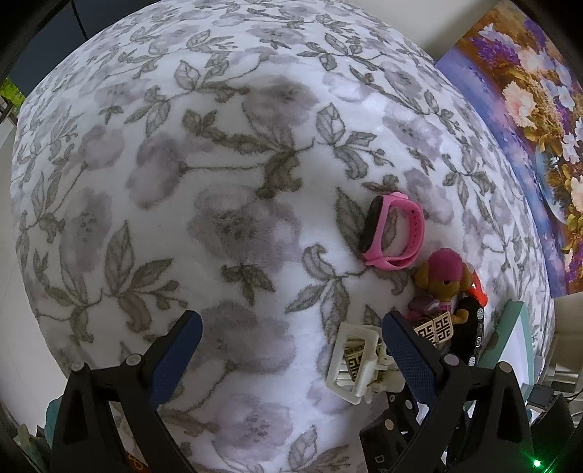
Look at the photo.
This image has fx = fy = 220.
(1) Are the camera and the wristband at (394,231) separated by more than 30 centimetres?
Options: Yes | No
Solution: No
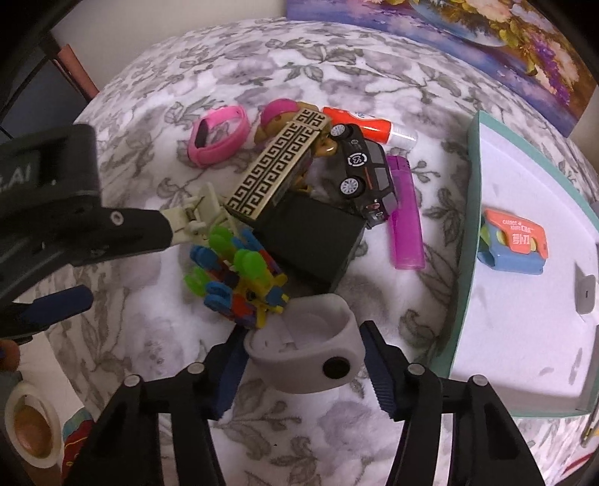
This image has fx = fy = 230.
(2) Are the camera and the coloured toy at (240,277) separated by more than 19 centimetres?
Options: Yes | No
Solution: No
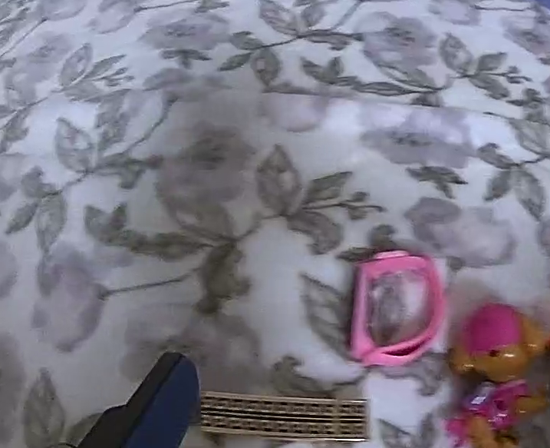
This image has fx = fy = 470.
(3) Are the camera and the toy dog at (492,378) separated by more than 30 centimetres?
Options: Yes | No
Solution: No
